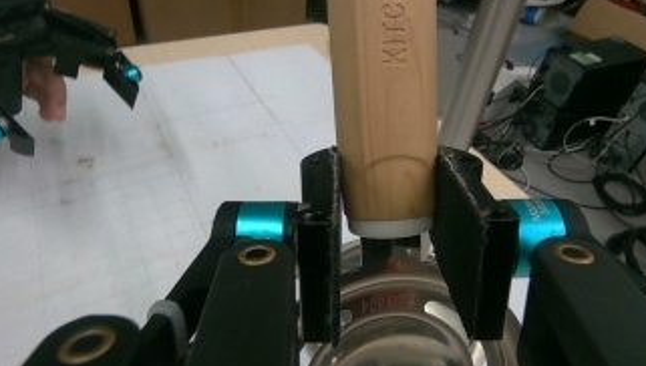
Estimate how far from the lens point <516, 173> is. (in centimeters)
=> 155.4 cm.
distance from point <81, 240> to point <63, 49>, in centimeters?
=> 15.8 cm.
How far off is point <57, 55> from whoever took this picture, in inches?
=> 14.3 in.
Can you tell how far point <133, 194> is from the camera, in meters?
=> 0.418 m.
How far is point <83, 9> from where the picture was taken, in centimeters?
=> 169.7 cm.
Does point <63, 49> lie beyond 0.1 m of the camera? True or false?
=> True.
